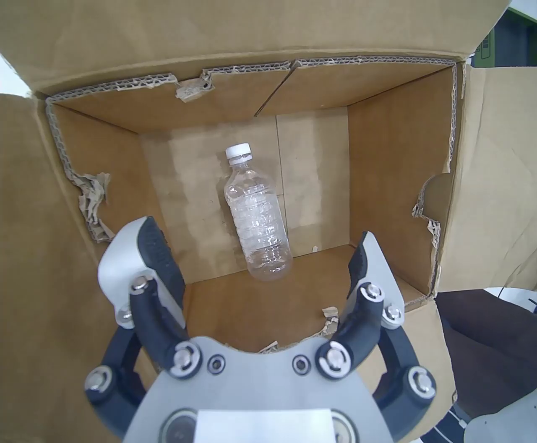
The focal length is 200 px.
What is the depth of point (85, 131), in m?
0.131
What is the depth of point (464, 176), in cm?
17.5
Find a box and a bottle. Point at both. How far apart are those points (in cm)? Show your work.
Box: pixel (389, 167), depth ~ 24.3 cm
Bottle: pixel (256, 209), depth ~ 25.6 cm
Difference in the image plane ~ 17.3 cm
Depth difference = 25.6 - 24.3 = 1.3 cm
Straight-line distance = sqrt(difference in the image plane**2 + depth difference**2) = sqrt(17.3**2 + 1.3**2) = 17.3 cm
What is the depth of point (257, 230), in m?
0.263
